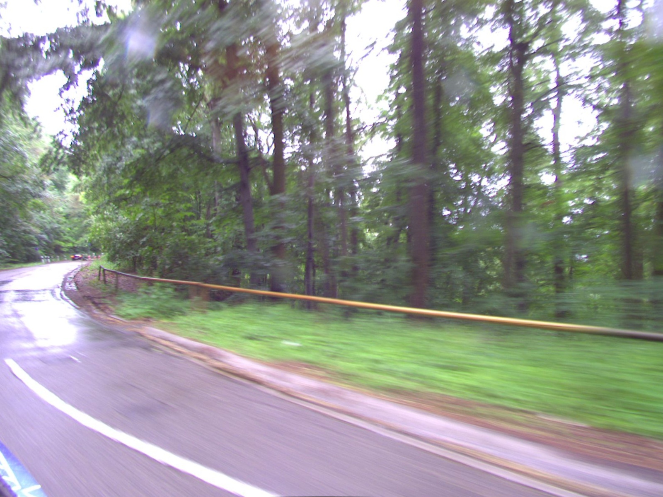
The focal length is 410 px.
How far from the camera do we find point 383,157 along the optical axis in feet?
35.7

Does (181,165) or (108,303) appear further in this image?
(181,165)

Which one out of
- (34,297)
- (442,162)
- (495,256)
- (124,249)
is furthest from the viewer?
(124,249)

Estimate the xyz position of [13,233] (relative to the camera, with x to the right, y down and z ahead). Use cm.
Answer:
(-4367, -200, 5625)

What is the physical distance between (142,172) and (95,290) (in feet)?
21.9

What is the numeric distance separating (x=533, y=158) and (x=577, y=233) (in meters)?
10.2

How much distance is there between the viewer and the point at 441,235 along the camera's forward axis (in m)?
17.8

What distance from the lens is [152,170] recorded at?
21625mm

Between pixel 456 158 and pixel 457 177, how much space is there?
101 cm

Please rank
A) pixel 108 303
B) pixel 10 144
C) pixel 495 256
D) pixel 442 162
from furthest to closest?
pixel 10 144 → pixel 495 256 → pixel 442 162 → pixel 108 303

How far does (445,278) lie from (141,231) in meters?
22.8

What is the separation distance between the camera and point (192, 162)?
2150 cm

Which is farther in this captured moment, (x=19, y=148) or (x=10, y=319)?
(x=19, y=148)

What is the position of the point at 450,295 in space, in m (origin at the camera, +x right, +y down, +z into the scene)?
(4.89, 1.85, 17.00)

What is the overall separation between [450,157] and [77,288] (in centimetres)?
1876

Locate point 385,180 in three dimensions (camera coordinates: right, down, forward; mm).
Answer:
(1303, -1580, 9924)

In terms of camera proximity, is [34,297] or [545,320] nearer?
[545,320]

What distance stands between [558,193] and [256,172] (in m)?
19.2

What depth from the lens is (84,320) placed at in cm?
975

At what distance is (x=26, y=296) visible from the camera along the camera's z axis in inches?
575

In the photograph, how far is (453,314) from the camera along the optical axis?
1606 centimetres

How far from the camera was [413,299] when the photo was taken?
16.2m

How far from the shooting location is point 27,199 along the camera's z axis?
126ft
